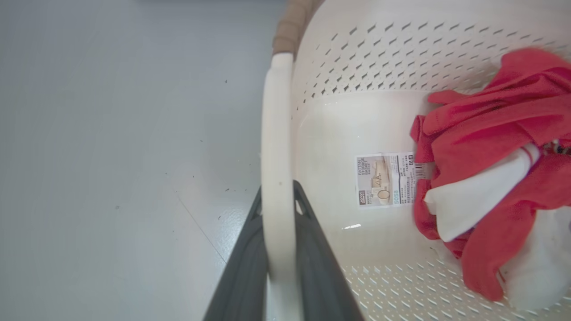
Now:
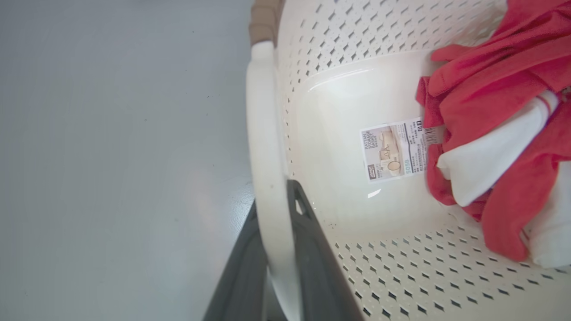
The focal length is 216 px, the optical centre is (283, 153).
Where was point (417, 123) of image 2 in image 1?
[409, 157]
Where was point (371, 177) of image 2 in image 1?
[361, 203]
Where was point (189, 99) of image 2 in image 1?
[202, 103]
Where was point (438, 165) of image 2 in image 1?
[425, 199]
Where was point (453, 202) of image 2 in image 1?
[436, 237]
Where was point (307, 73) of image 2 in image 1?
[312, 95]
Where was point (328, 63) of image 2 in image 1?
[333, 89]
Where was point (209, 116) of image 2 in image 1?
[218, 121]
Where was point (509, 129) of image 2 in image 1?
[493, 173]
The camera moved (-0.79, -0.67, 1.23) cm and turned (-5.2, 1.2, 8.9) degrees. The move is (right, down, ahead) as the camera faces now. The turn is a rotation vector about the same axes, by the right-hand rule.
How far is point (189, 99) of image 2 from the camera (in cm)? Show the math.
In image 1: (202, 103)
Lens distortion: small
Corrected for the turn = (202, 103) rotated by (5.2, -1.2, -8.9) degrees = (186, 95)
Parallax in y = 95 - 99 = -4 px, too small to triangulate
Depth: about 20.2 cm
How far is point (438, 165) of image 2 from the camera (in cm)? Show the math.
In image 1: (425, 199)
Lens distortion: small
Corrected for the turn = (425, 199) rotated by (5.2, -1.2, -8.9) degrees = (421, 157)
Parallax in x = 421 - 438 = -17 px
Pixels from centre = 421 - 283 = 138 px
Depth = (focal length * move right - pixels from centre * move ahead) / parallax = (216 * (-0.79) - 138 * 1.23) / (-17) = (-170.64 - 169.74) / (-17) = -340.38 / (-17) = 20.0 cm
